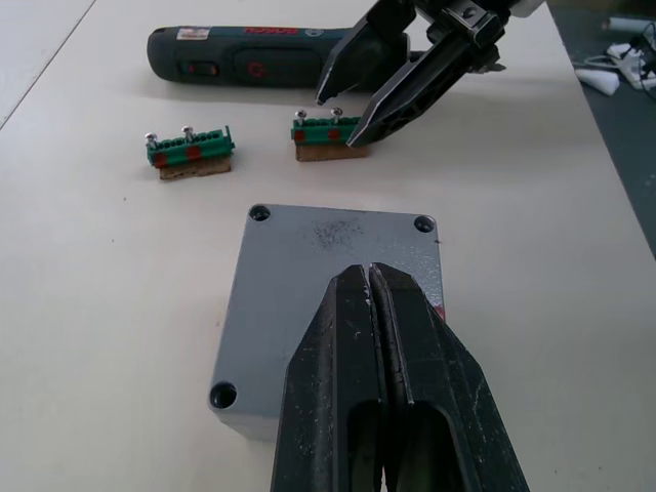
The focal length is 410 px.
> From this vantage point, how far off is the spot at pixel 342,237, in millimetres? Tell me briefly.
About 137 mm from the camera.
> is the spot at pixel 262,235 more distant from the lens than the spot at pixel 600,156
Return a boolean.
false
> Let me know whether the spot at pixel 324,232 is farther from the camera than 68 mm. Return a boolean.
true
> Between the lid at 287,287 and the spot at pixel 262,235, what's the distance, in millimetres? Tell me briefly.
Straight line: 22 mm.
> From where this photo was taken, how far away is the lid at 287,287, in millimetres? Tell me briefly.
127 mm or so.
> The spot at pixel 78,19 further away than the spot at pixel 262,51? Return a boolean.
true
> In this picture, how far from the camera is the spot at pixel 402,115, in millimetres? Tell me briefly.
The depth is 203 mm.
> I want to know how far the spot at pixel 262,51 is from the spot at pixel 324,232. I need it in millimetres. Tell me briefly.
~157 mm
